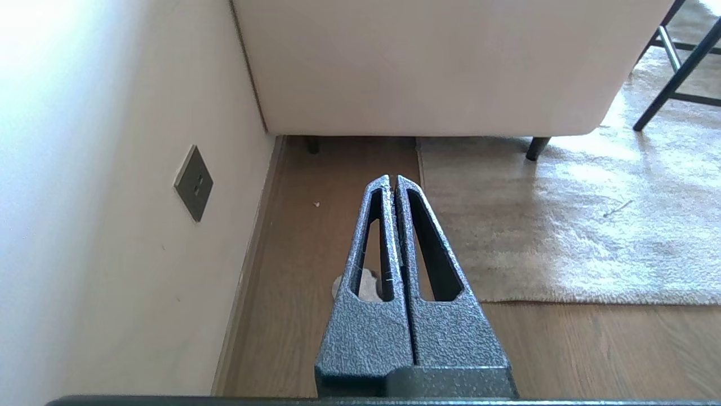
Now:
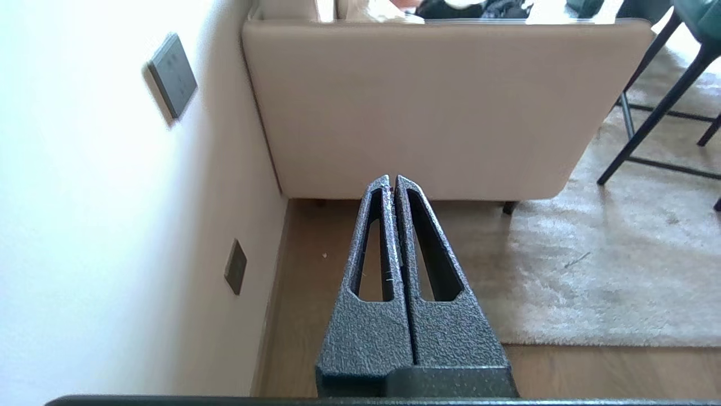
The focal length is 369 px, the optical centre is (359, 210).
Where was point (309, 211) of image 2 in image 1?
[301, 157]
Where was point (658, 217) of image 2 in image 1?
[710, 164]
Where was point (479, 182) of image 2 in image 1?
[502, 110]
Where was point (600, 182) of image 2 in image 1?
[637, 129]
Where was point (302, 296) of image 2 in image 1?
[290, 249]
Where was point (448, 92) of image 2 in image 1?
out of view
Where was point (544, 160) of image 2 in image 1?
[584, 77]
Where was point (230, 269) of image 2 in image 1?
[182, 178]
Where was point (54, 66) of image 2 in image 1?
out of view
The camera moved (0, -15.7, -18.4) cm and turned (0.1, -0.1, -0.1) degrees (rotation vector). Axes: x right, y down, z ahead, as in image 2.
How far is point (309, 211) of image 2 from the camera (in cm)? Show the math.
In image 1: (301, 157)
Lens distortion: small
Corrected for the turn = (301, 157) rotated by (-0.1, 0.1, 0.1) degrees = (302, 158)
Parallax in y = 158 - 211 = -53 px
Pixels from centre = 158 - 210 = -52 px
Depth = (focal length · move down - pixels from centre · move ahead) / parallax = (369 · (-15.7) - (-52) · (-18.4)) / (-53) = (-5793.3 - 956.8) / (-53) = -6750.1 / (-53) = 127.4 cm
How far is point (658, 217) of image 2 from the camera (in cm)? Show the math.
In image 1: (710, 164)
Lens distortion: small
Corrected for the turn = (710, 164) rotated by (-0.1, 0.1, 0.1) degrees = (711, 165)
Parallax in x = 711 - 658 = 53 px
Pixels from centre = 711 - 359 = 352 px
Depth = (focal length · move right - pixels from centre · move ahead) / parallax = (369 · 0 - 352 · (-18.4)) / 53 = (0 - (-6476.8)) / 53 = 6476.8 / 53 = 122.2 cm
